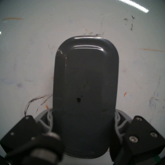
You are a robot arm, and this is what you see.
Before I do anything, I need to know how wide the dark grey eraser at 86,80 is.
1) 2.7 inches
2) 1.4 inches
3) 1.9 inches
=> 1
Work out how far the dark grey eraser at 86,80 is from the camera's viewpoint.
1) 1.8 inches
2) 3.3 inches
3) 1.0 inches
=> 2
